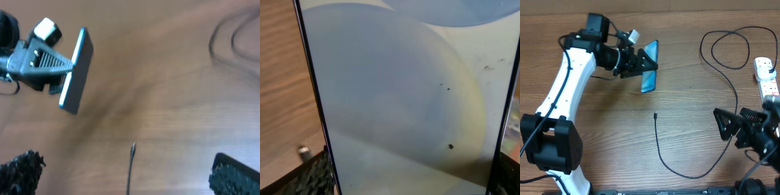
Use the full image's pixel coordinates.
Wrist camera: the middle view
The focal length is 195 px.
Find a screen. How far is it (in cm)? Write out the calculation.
Location: (415, 91)
Edge pixels: (314, 90), (514, 90)
Size in pixels = 514 - 314 = 200 px
Physical size ≈ 7.6 cm
Depth = focal length · physical size / size in pixels = 195 · 7.6 / 200 = 7.4 cm
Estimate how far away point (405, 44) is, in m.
0.067
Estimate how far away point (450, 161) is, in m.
0.085
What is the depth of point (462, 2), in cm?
6.1
